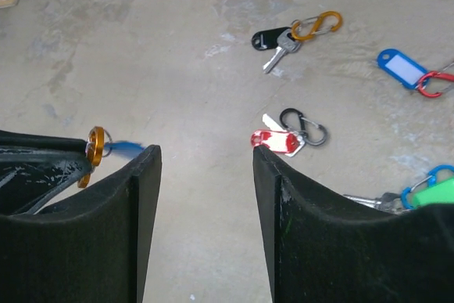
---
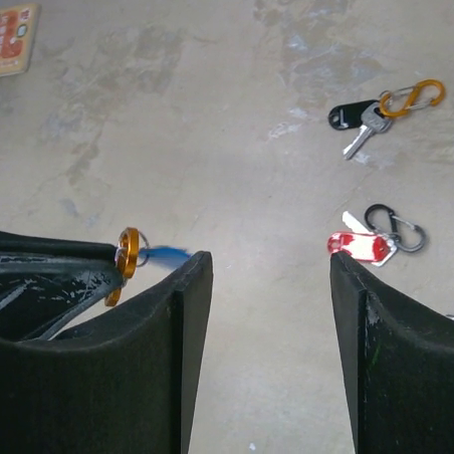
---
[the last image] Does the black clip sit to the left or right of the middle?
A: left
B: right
B
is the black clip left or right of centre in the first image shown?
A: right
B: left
A
